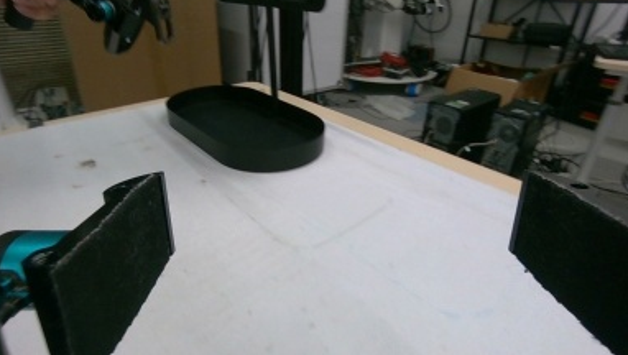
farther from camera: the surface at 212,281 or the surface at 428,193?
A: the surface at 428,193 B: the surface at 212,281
A
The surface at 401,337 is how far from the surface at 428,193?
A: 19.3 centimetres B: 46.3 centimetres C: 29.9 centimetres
A
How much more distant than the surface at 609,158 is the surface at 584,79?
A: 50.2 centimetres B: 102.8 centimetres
A
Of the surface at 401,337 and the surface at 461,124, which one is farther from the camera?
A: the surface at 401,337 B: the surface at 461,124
B
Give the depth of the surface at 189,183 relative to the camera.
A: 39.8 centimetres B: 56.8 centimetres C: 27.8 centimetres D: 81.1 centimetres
A
